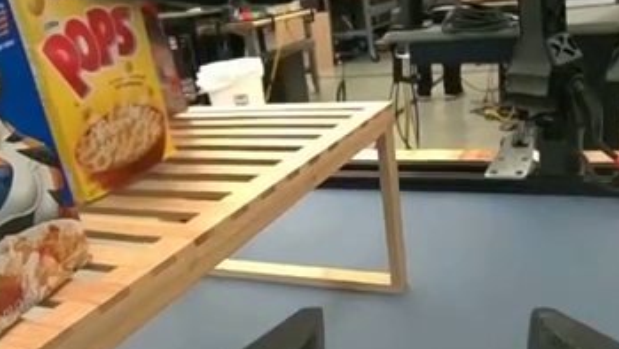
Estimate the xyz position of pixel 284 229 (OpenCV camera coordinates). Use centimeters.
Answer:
(-2.7, 6.5, 67.7)

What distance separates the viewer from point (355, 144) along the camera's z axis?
0.398 m

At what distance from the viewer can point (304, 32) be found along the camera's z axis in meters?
5.255

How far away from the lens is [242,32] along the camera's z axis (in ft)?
16.006

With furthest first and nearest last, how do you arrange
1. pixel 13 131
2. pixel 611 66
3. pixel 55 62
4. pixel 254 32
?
pixel 254 32, pixel 611 66, pixel 55 62, pixel 13 131

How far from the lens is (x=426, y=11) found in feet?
4.054

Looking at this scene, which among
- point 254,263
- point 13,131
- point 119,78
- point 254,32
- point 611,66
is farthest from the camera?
point 254,32

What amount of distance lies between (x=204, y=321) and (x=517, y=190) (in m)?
0.401

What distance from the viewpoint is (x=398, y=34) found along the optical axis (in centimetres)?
121.0

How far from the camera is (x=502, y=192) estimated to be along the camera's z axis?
686mm

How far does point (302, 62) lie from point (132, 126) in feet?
16.214

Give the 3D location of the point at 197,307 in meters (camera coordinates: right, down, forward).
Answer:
(-0.101, 0.123, 0.535)

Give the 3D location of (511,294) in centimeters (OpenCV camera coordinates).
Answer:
(17.3, 10.2, 46.7)

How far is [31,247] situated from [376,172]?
0.608 meters

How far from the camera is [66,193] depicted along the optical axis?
222 mm

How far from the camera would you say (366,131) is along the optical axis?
41.3cm

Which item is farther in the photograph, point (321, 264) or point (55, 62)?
point (321, 264)

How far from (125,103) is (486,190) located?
0.489 meters

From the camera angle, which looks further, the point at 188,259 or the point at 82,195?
the point at 82,195

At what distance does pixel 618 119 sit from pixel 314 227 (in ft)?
2.116

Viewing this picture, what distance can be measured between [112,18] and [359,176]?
0.501m

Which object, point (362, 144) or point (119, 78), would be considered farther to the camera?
point (362, 144)

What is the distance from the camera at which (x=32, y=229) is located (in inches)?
8.07
